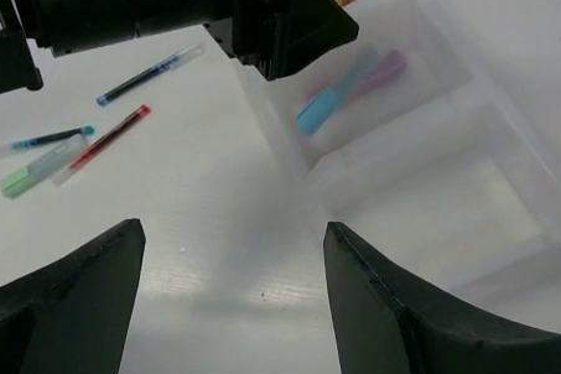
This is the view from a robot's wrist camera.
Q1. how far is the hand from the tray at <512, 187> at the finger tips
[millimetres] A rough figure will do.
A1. 339 millimeters

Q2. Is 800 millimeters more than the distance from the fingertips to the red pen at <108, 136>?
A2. yep

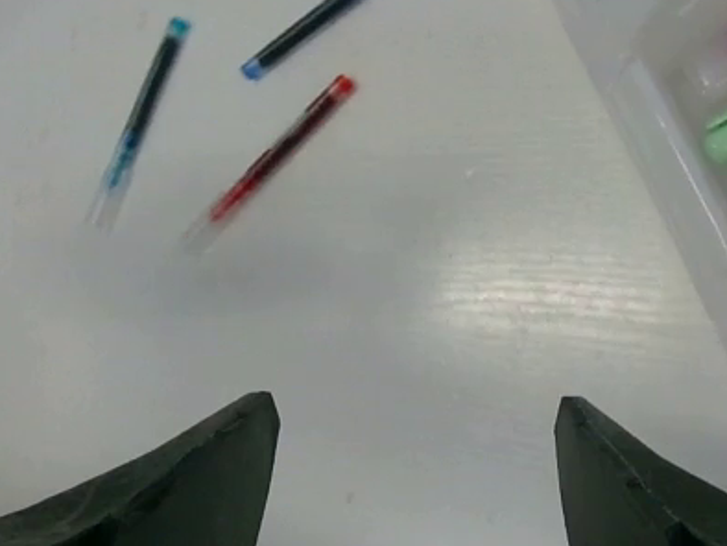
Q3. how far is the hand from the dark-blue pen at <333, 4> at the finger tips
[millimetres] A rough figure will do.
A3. 313 millimeters

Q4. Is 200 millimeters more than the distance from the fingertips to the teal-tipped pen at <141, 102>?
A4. nope

